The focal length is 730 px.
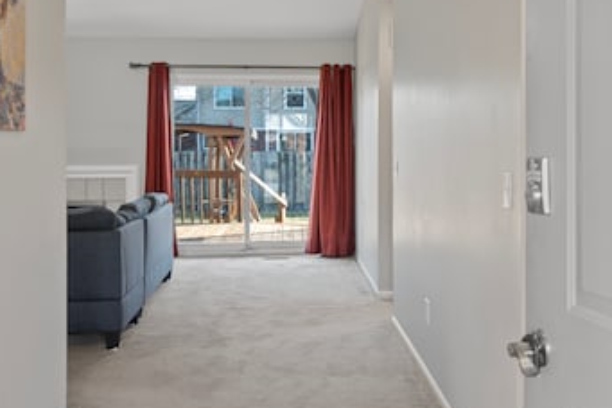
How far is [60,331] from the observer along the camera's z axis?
3017 mm

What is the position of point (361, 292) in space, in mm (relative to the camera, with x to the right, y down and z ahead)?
(448, 693, 5823)

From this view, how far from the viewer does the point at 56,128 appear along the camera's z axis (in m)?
2.92

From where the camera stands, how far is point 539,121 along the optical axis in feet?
3.49

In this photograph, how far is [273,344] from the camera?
435cm

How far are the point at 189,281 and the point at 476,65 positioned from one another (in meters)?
4.39

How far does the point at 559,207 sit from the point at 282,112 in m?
7.25

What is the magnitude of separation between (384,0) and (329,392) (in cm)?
298

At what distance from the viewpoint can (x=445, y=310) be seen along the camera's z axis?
3.14 m

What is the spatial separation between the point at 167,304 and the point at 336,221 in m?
2.65

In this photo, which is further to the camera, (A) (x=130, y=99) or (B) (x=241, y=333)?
(A) (x=130, y=99)

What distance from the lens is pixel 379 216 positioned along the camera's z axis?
18.5ft

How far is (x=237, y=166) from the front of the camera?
27.0ft

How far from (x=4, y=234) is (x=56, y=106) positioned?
2.17 feet

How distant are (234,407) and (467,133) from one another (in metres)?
1.60

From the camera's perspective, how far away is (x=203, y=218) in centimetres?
832

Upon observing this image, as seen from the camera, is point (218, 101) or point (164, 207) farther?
point (218, 101)

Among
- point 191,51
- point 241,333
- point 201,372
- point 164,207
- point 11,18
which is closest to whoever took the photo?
point 11,18

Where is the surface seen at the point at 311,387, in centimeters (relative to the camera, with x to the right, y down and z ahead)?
(3, 87, 355)

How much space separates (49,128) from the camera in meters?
2.84

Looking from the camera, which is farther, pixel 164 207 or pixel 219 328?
pixel 164 207

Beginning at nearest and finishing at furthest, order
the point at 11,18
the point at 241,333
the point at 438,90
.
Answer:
the point at 11,18
the point at 438,90
the point at 241,333

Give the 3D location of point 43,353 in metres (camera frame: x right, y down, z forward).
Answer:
(-0.95, 0.54, 2.83)
